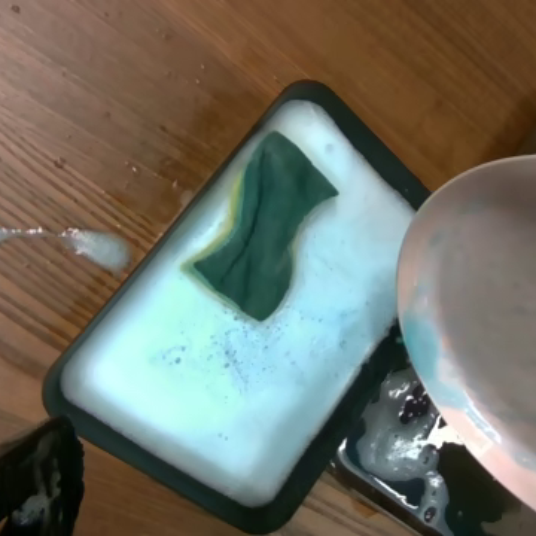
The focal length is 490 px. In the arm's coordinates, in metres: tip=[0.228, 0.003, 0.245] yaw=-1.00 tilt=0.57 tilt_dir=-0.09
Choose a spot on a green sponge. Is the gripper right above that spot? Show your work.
Green sponge: at (241, 265)
Where the gripper would land: (187, 310)
Error right in the image ≈ 0.037 m
Error up in the image ≈ 0.031 m
Image right, in the arm's axes = (cos(yaw), sin(yaw)) = (cos(-1.00), sin(-1.00)) = (0.540, -0.841)
Image up, in the arm's axes = (-sin(yaw), cos(yaw)) = (0.841, 0.540)
Move = error right * image right + error up * image up = 0.037 * (0.540, -0.841) + 0.031 * (0.841, 0.540) = (0.046, -0.014) m
Target = tip + move = (0.228, 0.003) + (0.046, -0.014) = (0.274, -0.011) m
Length of the move = sqrt(0.046^2 + (-0.014)^2) = 0.048 m
Lined up (within 0.02 m)? 0.048 >= 0.02, so no
